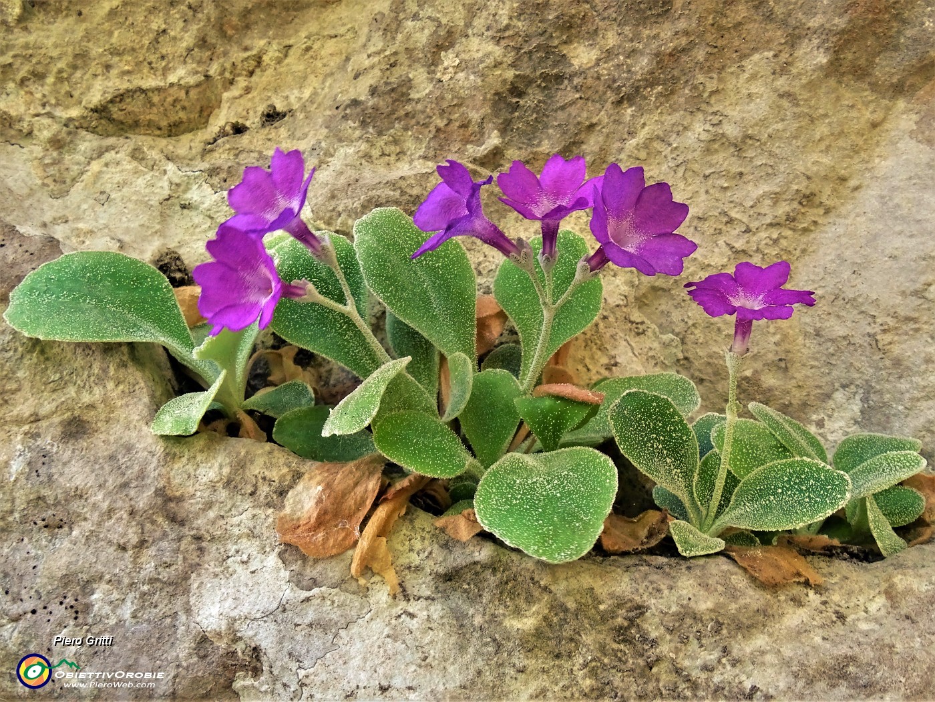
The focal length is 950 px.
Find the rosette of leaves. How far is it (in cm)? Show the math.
Location: (746, 477)
Opposite edges: (614, 434), (839, 507)
Apparent size = √((839 − 614)² + (507 − 434)²) = 237 px
Actual size ≈ 4.6 cm
Distance = focal length × actual size / apparent size = 950 × 4.6 / 237 = 18.4 cm
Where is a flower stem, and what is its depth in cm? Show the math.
Location: (727, 437)
Opposite edges: (710, 535), (736, 355)
Apparent size = √((736 − 710)² + (535 − 355)²) = 182 px
Actual size ≈ 3.4 cm
Distance = focal length × actual size / apparent size = 950 × 3.4 / 182 = 17.7 cm
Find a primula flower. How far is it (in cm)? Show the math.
Location: (749, 297)
Opposite edges: (692, 299), (813, 293)
Apparent size = √((813 − 692)² + (299 − 293)²) = 121 px
Actual size ≈ 2.1 cm
Distance = focal length × actual size / apparent size = 950 × 2.1 / 121 = 16.5 cm
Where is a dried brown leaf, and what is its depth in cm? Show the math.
Location: (330, 505)
Opposite edges: (292, 544), (381, 456)
Apparent size = √((381 − 292)² + (544 − 456)²) = 125 px
Actual size ≈ 2.3 cm
Distance = focal length × actual size / apparent size = 950 × 2.3 / 125 = 17.5 cm
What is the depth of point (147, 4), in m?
0.235
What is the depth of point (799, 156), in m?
0.220
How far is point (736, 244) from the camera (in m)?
0.222
